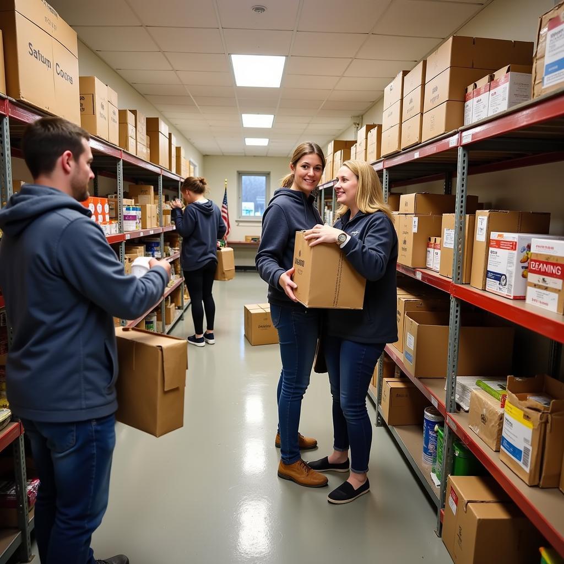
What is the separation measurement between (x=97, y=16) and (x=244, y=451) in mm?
3403

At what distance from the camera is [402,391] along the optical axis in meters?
2.68

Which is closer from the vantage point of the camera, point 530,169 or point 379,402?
point 530,169

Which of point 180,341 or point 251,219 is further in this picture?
point 251,219

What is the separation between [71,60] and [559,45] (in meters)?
2.14

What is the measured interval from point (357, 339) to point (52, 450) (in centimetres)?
124

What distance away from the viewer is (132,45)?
390cm

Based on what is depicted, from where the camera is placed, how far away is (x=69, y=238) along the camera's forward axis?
1123 mm

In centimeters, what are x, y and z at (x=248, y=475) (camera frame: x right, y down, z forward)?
(-18, 106, 231)

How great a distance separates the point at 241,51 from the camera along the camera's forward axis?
4031 millimetres

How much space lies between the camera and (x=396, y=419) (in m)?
2.71

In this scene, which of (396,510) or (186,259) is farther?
(186,259)

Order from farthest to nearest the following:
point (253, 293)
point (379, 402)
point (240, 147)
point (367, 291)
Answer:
point (240, 147) → point (253, 293) → point (379, 402) → point (367, 291)

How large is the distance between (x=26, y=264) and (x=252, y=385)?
105 inches

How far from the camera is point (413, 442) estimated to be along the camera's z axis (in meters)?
2.52

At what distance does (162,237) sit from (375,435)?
10.7 ft

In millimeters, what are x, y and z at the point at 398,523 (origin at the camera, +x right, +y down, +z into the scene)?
(545, 1129, 1977)

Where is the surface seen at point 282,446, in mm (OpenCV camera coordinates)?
(4, 872, 2242)

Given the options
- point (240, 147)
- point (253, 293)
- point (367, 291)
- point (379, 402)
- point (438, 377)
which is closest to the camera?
point (367, 291)

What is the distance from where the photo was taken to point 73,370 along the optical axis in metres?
1.19

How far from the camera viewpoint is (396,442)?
271 cm

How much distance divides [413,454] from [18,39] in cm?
272

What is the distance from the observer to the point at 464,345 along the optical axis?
6.88 feet
